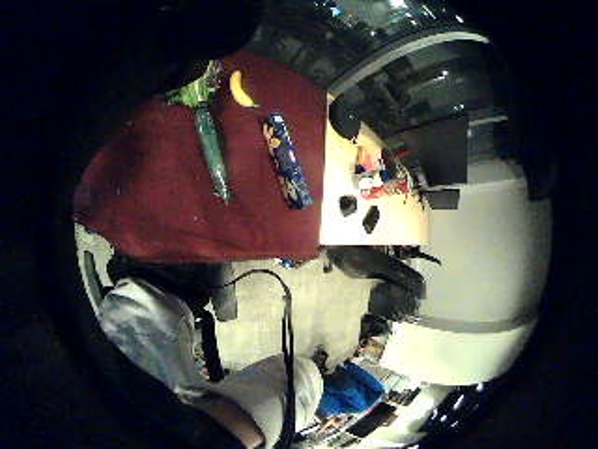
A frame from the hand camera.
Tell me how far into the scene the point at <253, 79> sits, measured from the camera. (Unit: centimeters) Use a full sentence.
Relative to the camera, the point at <253, 79> sits at a depth of 36.8 centimeters.
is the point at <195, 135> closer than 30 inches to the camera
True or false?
True.
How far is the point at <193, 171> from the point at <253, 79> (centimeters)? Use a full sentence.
Going straight from the point at <193, 171> to the point at <253, 79> covers 36.9 centimeters.
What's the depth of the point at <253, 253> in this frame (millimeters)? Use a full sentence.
The point at <253, 253> appears at a camera distance of 340 millimeters.
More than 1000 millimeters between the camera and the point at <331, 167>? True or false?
False.
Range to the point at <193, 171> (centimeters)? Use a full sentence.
From the lens, the point at <193, 171> is about 26.5 centimeters away.
